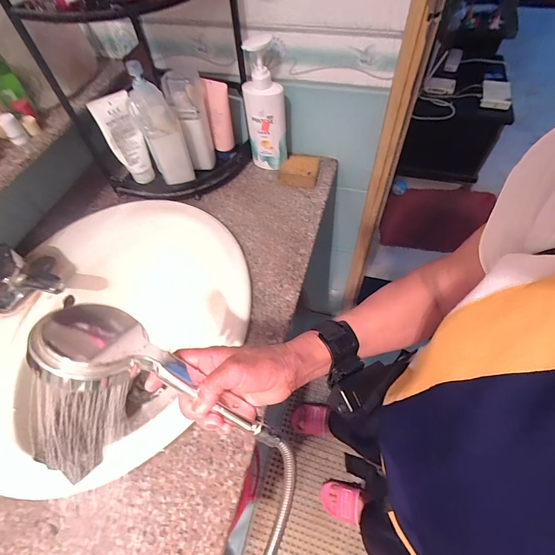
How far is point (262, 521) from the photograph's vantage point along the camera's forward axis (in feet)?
3.50

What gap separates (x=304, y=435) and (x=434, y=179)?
1.39m

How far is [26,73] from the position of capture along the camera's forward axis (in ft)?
1.97

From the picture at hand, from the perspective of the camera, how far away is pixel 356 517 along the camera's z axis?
99.8 centimetres

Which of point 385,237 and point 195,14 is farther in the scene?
point 385,237

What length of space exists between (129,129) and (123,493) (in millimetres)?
648

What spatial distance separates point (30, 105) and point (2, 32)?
0.11 metres

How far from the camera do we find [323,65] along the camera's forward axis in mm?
642

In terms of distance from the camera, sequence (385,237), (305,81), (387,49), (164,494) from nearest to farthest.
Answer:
(164,494) < (387,49) < (305,81) < (385,237)

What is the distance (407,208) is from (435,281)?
1418mm

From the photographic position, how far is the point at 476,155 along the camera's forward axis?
159.8cm

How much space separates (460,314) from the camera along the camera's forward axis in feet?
0.82

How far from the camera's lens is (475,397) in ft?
0.68

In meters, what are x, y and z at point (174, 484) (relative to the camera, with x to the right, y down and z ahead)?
(-0.138, 0.277, 0.439)

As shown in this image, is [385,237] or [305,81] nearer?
[305,81]

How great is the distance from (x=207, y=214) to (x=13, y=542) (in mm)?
569

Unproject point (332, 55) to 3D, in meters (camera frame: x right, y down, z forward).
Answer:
(0.104, -0.419, 0.619)

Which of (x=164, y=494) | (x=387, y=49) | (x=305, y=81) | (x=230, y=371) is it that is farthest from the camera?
(x=305, y=81)

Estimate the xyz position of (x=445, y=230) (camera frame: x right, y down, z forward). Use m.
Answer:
(0.777, -0.215, 1.515)

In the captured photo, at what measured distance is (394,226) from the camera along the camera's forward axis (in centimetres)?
156.5

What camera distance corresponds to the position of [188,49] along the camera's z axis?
27.02 inches

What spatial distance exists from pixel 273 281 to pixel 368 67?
1.455 ft

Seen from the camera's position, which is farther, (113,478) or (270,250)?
(270,250)
